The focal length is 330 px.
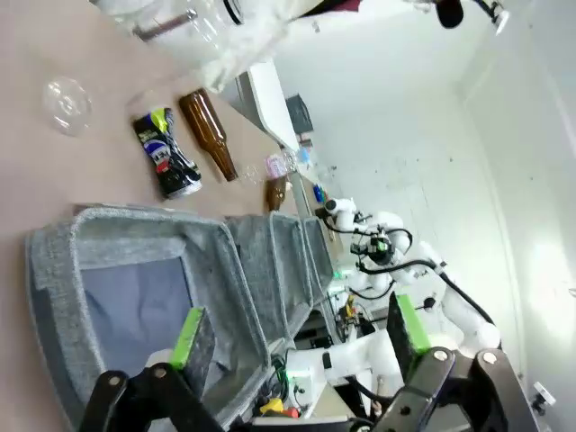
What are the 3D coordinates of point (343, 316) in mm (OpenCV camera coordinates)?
(400, 696, 2293)

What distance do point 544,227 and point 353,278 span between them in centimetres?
184.5

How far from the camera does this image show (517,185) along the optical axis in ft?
8.63

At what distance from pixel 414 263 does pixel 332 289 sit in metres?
1.14

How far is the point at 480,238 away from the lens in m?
3.29

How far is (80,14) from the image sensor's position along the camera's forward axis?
0.32 metres

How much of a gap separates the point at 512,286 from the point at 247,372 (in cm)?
381.3

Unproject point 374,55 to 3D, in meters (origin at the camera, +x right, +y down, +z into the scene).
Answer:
(0.838, -1.603, 2.817)

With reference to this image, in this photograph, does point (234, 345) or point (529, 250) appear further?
point (529, 250)

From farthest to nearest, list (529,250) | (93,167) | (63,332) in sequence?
(529,250), (93,167), (63,332)

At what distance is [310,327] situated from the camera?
7.465ft

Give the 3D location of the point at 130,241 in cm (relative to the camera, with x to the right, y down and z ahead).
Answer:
(-17.9, 2.4, 34.1)

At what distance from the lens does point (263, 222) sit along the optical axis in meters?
0.52

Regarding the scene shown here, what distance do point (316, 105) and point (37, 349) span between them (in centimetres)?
378.2

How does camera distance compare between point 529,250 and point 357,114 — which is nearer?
point 529,250

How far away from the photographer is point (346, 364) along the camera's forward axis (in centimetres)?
94.9

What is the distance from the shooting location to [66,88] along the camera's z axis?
294 millimetres

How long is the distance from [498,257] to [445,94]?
202.8cm

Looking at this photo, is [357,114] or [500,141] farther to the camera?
[357,114]

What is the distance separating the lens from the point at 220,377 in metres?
0.42

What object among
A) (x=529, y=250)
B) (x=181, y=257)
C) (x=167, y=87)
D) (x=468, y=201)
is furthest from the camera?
(x=468, y=201)

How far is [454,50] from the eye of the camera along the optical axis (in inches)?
105.79

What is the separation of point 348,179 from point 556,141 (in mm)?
2397
